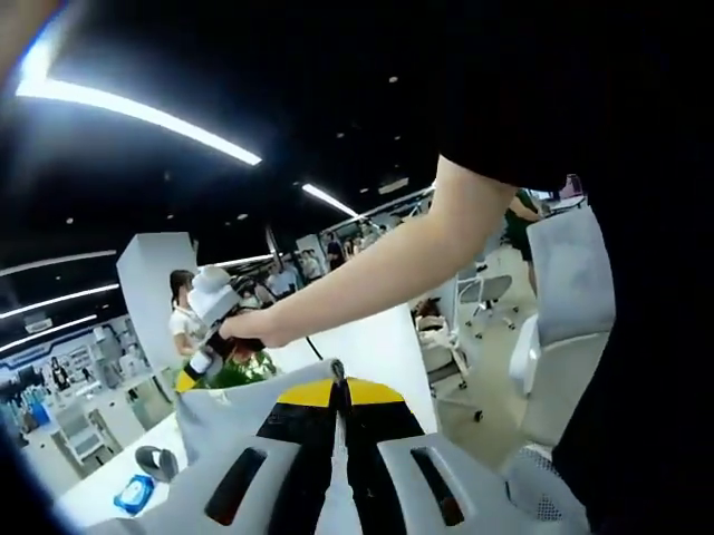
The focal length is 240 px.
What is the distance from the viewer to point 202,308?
272mm

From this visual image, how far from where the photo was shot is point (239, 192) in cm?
326.0

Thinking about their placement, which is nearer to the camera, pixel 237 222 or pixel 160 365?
pixel 160 365

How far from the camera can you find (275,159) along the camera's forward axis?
9.624 ft

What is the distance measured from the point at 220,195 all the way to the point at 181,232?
1.059m

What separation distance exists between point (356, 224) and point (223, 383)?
5152mm

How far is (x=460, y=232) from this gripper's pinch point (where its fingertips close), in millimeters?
161

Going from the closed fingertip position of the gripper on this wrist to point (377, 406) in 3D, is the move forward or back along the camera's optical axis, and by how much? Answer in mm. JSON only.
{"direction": "back", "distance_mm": 43}

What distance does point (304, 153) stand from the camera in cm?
308.3

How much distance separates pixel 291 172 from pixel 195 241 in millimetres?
2220

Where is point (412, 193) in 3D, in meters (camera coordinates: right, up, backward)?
(1.535, 1.873, -5.304)

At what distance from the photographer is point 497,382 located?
1259 mm

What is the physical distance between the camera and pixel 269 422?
0.222ft

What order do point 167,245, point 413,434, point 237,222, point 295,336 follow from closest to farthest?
point 413,434, point 295,336, point 167,245, point 237,222

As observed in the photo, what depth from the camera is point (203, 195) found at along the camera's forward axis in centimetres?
284.6

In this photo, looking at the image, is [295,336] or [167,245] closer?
[295,336]

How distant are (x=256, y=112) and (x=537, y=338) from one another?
2.851m

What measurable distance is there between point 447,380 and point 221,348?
173.6 cm

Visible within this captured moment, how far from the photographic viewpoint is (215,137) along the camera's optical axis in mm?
1628

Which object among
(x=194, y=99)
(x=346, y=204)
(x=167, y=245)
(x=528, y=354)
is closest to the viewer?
(x=528, y=354)

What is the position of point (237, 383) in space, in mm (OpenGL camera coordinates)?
(-305, -310, -545)

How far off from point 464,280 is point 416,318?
49.47 inches

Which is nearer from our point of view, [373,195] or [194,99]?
[194,99]

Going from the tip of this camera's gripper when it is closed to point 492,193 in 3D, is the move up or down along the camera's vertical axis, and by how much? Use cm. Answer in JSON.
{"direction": "up", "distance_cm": 12.0}

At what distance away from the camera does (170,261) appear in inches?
114.15

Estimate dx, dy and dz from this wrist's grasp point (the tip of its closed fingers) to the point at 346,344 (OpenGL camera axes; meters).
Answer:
(-0.006, -0.300, -0.968)

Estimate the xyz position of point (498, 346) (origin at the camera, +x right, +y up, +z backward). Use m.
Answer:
(1.290, -0.641, -1.659)
